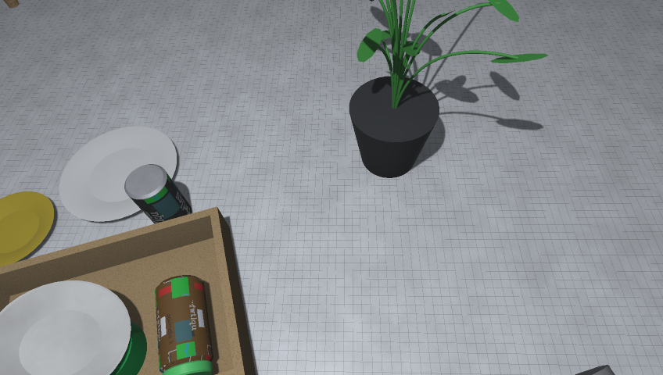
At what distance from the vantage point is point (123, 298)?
0.639 meters

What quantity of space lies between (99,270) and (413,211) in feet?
1.790

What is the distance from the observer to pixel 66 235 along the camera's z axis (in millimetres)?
710

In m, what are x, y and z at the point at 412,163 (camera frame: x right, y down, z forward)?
(0.147, -0.043, 0.718)

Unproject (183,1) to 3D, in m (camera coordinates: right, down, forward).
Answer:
(-0.404, -0.506, 1.081)

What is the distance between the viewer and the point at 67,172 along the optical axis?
30.20 inches

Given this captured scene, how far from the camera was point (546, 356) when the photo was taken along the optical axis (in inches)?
22.22

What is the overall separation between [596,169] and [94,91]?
41.81 inches

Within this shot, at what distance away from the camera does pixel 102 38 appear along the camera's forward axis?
3.321 feet

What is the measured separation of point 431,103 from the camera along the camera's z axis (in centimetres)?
65.5

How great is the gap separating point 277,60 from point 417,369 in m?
0.715

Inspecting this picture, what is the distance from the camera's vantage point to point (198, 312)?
0.565m

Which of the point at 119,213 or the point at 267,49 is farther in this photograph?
the point at 267,49

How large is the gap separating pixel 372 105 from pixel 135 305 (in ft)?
1.645

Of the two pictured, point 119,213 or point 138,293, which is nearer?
point 138,293

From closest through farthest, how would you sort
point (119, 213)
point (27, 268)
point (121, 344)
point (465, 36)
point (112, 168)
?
point (121, 344)
point (27, 268)
point (119, 213)
point (112, 168)
point (465, 36)

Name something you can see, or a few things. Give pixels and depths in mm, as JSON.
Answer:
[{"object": "plate", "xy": [64, 330], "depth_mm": 545}, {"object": "can", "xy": [155, 194], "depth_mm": 606}, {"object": "jar", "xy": [183, 326], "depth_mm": 542}]

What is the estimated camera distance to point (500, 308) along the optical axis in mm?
604
